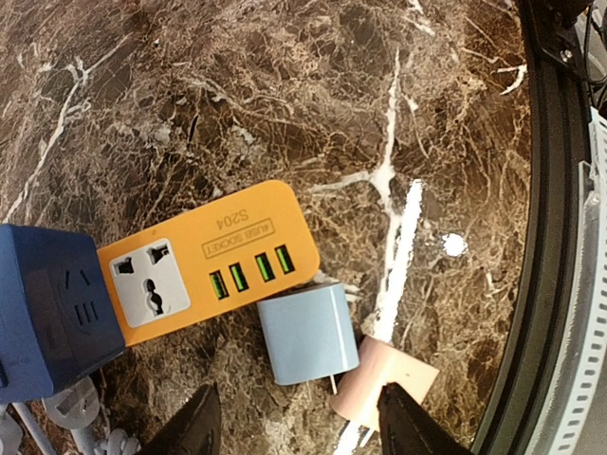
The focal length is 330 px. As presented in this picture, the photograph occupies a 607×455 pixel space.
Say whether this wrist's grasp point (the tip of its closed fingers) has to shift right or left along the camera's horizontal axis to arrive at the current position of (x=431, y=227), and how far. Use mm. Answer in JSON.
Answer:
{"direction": "right", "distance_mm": 77}

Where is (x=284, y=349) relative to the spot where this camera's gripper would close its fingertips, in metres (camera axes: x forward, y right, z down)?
(0.048, -0.008, 0.001)

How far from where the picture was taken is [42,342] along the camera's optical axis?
0.251 ft

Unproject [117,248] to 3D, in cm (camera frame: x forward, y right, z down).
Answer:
(13.9, -8.5, 1.0)

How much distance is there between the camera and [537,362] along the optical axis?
0.171 metres

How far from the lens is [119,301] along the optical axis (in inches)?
5.31

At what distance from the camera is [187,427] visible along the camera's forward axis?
0.065m

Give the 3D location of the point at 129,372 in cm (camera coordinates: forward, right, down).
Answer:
(15.8, -9.5, 8.2)

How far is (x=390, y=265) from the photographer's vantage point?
0.176 m

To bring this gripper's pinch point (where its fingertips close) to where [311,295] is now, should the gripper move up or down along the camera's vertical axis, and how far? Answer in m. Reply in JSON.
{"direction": "up", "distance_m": 0.024}

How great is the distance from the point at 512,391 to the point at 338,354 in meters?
0.141

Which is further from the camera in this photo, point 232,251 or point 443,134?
point 443,134

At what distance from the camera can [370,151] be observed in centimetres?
18.5

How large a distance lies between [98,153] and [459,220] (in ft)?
0.751

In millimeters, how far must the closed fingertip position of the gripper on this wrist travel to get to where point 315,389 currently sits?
79

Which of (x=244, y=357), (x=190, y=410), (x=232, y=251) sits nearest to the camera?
(x=190, y=410)

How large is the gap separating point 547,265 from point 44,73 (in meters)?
0.405

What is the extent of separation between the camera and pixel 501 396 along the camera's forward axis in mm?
167

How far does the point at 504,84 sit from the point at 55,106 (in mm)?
338

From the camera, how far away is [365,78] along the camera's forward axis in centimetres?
19.3

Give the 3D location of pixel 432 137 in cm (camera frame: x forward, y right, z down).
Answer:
(19.0, 8.7, -5.8)

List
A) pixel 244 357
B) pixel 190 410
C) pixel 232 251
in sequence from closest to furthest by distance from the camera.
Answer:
pixel 190 410
pixel 232 251
pixel 244 357

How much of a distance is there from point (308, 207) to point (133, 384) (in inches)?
5.70

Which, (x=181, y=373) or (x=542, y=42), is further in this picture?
(x=542, y=42)

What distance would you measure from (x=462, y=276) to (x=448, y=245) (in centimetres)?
2.1

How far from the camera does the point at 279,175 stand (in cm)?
18.0

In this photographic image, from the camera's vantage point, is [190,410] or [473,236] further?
[473,236]
